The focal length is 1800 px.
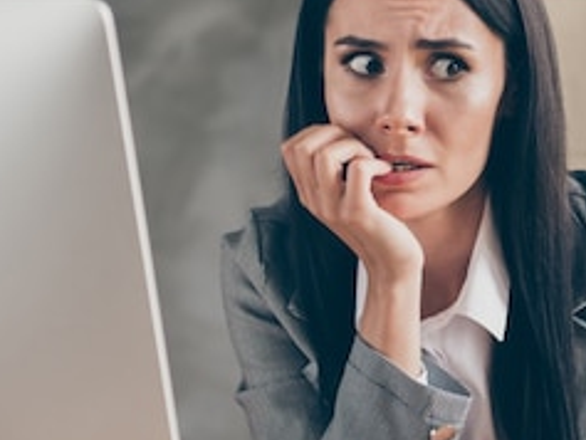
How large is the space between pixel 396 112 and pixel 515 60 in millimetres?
138

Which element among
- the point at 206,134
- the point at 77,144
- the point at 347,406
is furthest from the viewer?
the point at 206,134

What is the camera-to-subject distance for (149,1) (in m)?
3.26

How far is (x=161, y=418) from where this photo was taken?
973 mm

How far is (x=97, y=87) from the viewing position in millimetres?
887

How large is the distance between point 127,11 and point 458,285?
1.71 metres

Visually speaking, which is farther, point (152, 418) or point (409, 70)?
point (409, 70)

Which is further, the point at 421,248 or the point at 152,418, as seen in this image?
the point at 421,248

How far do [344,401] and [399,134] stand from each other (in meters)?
0.26

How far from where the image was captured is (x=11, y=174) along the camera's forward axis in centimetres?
91

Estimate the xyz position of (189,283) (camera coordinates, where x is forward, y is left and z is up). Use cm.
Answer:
(329, 19, -11)

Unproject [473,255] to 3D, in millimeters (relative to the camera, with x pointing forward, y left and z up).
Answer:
(1626, -163, -32)

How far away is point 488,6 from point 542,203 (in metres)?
0.18

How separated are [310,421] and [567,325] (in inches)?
9.6

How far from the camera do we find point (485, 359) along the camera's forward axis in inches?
64.0

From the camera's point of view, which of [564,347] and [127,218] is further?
[564,347]

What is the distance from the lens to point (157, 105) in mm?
3263

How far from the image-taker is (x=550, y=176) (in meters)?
1.61

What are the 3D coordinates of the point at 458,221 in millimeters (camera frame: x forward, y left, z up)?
(1687, -155, -1)

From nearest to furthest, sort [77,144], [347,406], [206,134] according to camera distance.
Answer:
[77,144]
[347,406]
[206,134]

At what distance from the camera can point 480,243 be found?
163 centimetres

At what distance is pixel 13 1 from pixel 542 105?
2.65 ft

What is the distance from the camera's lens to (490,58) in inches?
63.5
